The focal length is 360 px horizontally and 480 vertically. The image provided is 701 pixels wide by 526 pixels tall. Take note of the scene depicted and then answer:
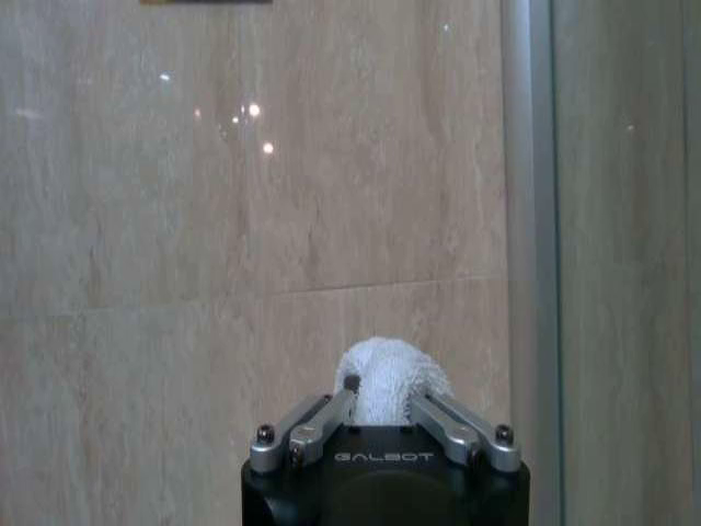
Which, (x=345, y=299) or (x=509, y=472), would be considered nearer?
(x=509, y=472)

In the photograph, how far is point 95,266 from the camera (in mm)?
324

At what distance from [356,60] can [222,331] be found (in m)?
0.232

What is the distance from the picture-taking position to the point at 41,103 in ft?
1.050

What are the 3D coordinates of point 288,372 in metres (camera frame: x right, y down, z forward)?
(-0.063, 0.072, 0.342)

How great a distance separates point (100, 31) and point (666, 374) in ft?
2.057

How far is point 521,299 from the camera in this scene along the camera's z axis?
1.143 feet

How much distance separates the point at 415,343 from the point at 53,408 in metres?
0.334

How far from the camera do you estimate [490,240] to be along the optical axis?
36.1 centimetres

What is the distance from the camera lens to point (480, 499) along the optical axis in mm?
116

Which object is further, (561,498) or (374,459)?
(561,498)

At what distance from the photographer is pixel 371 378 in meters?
0.178

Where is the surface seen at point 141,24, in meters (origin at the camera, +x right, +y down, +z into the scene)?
(-0.195, -0.169, 0.328)

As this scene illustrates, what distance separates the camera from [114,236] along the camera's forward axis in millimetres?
326

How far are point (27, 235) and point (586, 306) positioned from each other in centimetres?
53.8

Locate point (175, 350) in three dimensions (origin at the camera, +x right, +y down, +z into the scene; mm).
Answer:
(-165, 55, 331)

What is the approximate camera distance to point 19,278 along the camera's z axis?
31.7 centimetres

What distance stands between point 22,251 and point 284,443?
0.336 metres

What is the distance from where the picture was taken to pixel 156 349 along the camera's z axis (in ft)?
1.082

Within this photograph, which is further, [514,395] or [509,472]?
[514,395]
